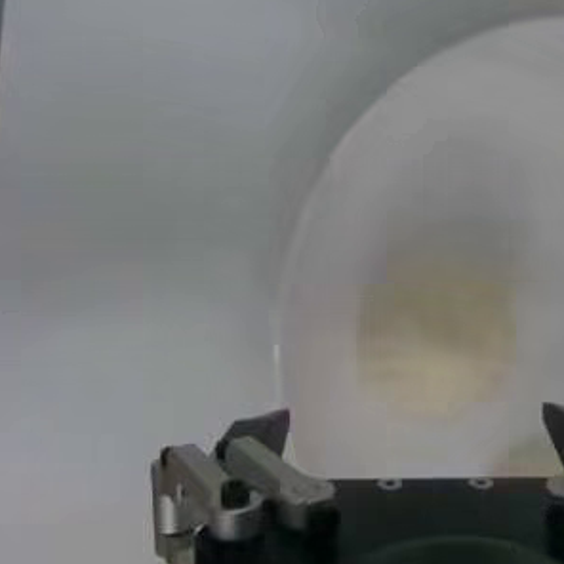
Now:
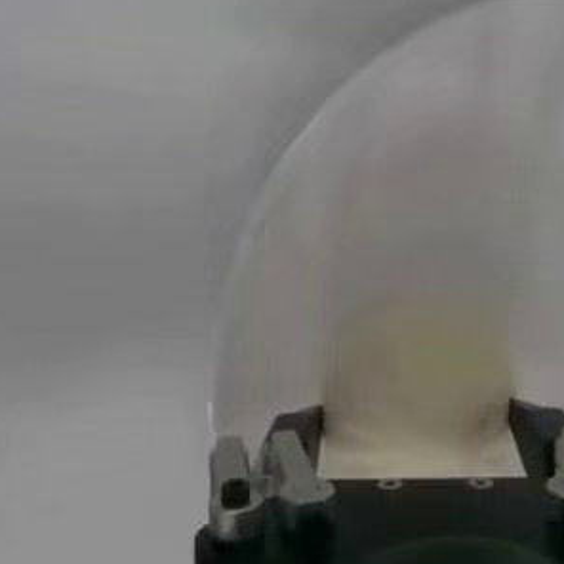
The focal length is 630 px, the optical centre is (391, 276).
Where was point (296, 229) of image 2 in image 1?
[351, 195]
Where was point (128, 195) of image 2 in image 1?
[218, 157]
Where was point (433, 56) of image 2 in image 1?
[470, 66]
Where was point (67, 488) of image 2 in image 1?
[152, 388]
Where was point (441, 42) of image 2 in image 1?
[477, 56]
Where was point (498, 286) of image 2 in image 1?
[504, 254]
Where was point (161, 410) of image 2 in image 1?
[230, 332]
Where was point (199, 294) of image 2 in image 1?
[267, 241]
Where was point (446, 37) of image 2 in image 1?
[481, 52]
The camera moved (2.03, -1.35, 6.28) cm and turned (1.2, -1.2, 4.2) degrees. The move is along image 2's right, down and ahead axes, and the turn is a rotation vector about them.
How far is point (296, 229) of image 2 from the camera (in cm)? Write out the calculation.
Same point in image 1: (351, 195)
Lens distortion: small
Corrected for the turn = (351, 195) rotated by (-1.2, 1.2, -4.2) degrees = (359, 211)
Shift in x = 359 - 296 = 63 px
Pixels from centre = 359 - 391 = -32 px
Depth = (focal length * move right - pixels from centre * move ahead) / shift = (630 * 2.03 - (-32) * 6.28) / 63 = (1278.9 - (-200.96)) / 63 = 1479.86 / 63 = 23.5 cm
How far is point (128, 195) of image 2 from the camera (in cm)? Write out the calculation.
Same point in image 1: (218, 157)
Lens distortion: small
Corrected for the turn = (218, 157) rotated by (-1.2, 1.2, -4.2) degrees = (225, 184)
Shift in x = 225 - 128 = 97 px
Pixels from centre = 225 - 391 = -166 px
Depth = (focal length * move right - pixels from centre * move ahead) / shift = (630 * 2.03 - (-166) * 6.28) / 97 = (1278.9 - (-1042.48)) / 97 = 2321.38 / 97 = 23.9 cm
